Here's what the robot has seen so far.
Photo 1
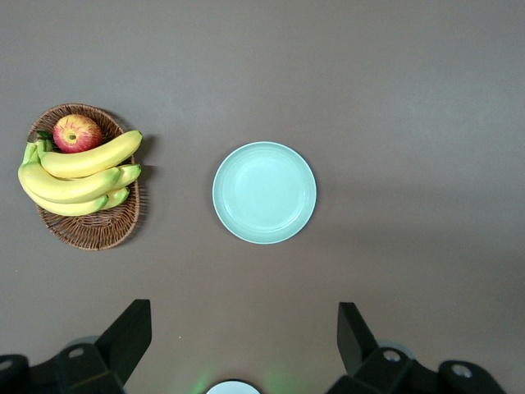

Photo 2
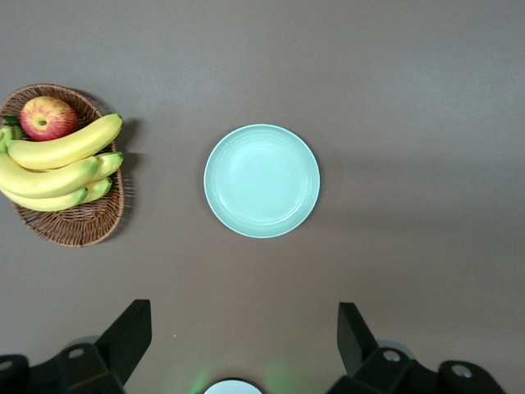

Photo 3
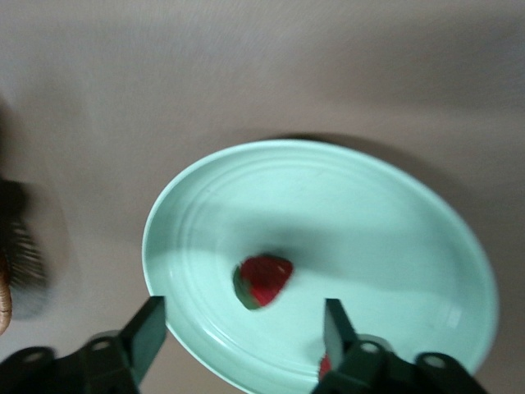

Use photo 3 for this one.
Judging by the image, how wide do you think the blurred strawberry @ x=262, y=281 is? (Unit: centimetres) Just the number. 3.5
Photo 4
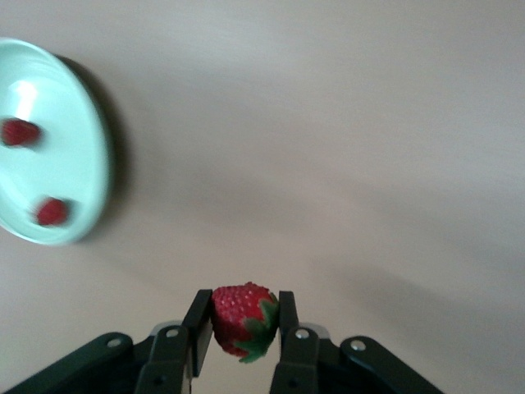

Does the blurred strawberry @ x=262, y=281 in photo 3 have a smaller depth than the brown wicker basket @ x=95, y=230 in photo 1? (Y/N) Y.
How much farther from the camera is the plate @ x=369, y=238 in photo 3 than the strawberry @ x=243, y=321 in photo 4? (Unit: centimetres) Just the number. 4.7
